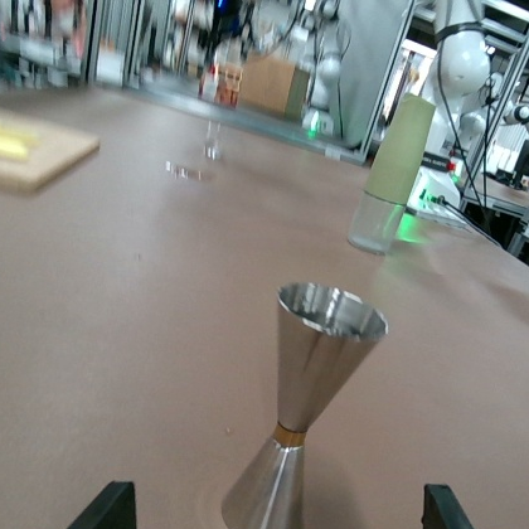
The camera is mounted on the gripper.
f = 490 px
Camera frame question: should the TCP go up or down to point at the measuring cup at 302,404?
Up

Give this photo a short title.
Jigger on a robot workbench

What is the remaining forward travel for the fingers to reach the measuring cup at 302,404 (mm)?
57 mm

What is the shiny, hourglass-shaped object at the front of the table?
It is a double-ended cocktail jigger.

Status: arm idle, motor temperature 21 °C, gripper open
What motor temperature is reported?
The motor temperature is 21 °C.

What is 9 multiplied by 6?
54

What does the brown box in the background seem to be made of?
Cardboard

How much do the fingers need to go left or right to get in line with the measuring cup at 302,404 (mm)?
Right by 6 mm

